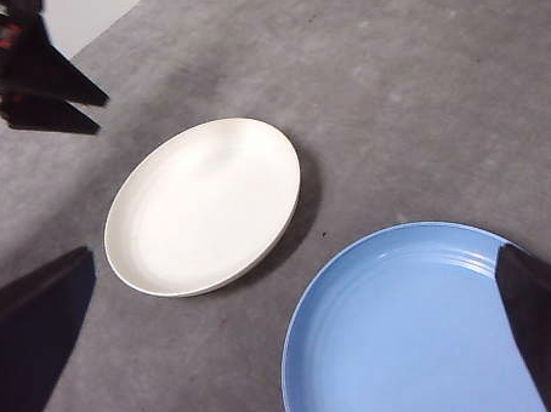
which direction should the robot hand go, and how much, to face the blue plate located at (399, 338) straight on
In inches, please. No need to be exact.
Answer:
The offset is 3 in right and 8 in down.
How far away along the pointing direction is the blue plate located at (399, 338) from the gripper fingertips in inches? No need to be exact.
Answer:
Still 8 in.
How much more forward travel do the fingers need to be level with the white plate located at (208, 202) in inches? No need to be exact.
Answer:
15 in more.
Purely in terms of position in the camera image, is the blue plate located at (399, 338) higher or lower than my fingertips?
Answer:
In the camera image, the blue plate located at (399, 338) appears lower than the fingertips.
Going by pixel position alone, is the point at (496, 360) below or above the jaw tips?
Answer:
The point at (496, 360) appears below the jaw tips in the camera image.
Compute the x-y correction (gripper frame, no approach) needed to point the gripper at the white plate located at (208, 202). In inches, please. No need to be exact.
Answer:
The alignment correction needed for the white plate located at (208, 202) in the gripper's own frame is 3 in left and 7 in down.
